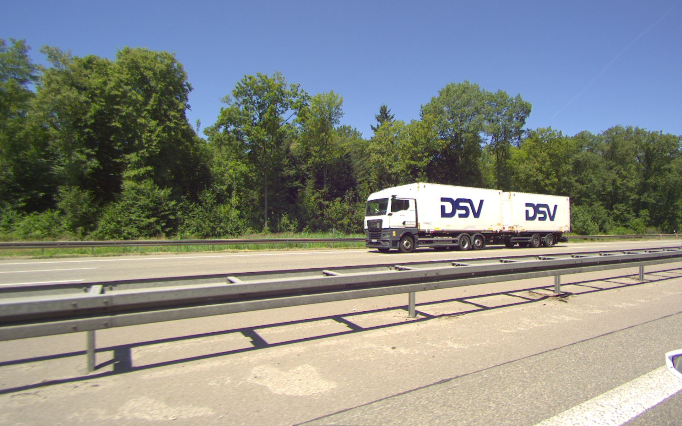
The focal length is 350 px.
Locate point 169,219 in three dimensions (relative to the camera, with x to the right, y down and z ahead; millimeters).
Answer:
(-17536, 432, 35332)

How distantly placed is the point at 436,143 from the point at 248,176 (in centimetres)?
4087

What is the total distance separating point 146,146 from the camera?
33.9 m

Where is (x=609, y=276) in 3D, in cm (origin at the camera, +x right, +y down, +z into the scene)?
(703, 155, 925)

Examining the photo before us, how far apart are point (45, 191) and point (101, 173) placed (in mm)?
5211

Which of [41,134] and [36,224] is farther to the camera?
[41,134]

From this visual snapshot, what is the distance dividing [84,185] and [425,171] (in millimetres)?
53259

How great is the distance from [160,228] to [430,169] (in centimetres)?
4736

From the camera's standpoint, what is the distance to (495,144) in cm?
6070

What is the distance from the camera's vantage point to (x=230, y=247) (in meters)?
21.0

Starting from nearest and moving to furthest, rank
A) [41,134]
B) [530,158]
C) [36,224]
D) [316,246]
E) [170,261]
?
1. [170,261]
2. [316,246]
3. [36,224]
4. [41,134]
5. [530,158]

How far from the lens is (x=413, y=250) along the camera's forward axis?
1962 centimetres

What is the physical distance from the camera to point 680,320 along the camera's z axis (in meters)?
5.32

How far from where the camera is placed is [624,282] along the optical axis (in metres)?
8.48

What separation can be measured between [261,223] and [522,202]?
2763cm

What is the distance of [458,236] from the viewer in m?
22.4

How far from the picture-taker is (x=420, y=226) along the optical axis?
820 inches

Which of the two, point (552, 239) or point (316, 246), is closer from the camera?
point (316, 246)

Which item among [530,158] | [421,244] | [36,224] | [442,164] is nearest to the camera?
[421,244]

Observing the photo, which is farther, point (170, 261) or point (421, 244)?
point (421, 244)

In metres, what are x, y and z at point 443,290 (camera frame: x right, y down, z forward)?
(2.04, 1.47, 7.16)

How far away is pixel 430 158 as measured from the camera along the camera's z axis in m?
65.6

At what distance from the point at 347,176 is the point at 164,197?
28.1m
